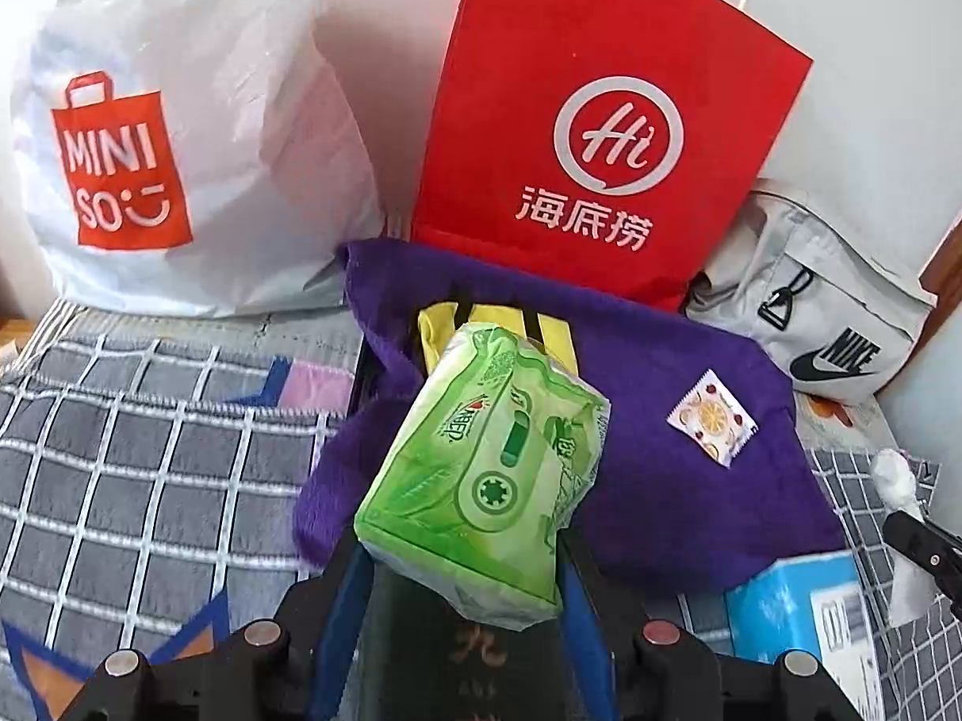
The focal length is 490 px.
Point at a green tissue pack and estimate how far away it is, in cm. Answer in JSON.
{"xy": [492, 461], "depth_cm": 11.4}
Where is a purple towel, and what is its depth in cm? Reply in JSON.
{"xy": [668, 518], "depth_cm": 28.3}
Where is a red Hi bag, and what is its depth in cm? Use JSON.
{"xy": [611, 110], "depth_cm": 24.1}
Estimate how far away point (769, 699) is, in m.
0.058
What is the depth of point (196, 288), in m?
0.251
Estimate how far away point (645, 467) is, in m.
0.303
